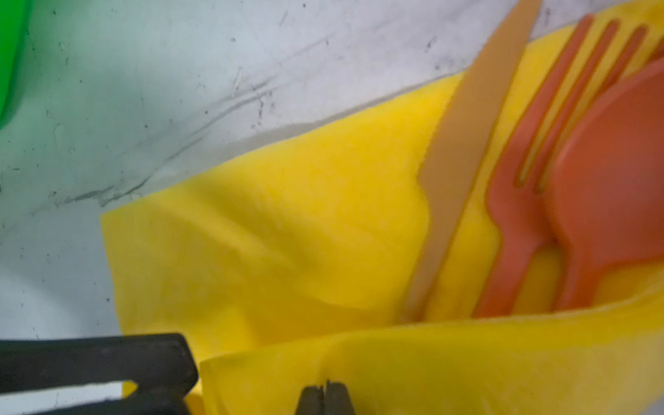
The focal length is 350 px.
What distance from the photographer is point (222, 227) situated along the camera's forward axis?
0.401ft

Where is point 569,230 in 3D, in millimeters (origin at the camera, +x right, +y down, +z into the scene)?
(54, 5, 81)

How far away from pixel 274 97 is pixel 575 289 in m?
0.10

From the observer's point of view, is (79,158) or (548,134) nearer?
(548,134)

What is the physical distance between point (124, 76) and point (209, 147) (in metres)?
0.05

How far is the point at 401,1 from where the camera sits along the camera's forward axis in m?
0.10

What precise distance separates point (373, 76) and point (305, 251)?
0.06 m

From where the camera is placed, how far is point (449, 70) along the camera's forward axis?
99 mm

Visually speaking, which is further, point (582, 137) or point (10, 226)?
point (10, 226)

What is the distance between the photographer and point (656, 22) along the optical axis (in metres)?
0.08

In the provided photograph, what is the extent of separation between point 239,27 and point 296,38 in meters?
0.02

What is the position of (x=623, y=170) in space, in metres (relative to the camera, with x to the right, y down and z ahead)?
(0.062, -0.007, 0.076)

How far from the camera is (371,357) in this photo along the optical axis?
0.295 ft

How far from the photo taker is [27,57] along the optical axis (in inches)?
6.43

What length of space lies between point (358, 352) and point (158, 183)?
0.326ft

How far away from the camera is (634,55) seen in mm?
80

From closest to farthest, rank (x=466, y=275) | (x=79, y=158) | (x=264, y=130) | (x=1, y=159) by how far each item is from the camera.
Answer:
(x=466, y=275)
(x=264, y=130)
(x=79, y=158)
(x=1, y=159)

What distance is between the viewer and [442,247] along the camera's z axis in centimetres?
9.8

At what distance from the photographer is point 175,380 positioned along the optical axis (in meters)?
0.10

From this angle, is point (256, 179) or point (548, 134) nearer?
point (548, 134)

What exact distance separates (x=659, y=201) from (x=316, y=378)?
0.09 metres

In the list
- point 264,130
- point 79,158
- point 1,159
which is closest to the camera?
point 264,130

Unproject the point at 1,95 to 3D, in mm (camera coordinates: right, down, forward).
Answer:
(-158, -50, 160)
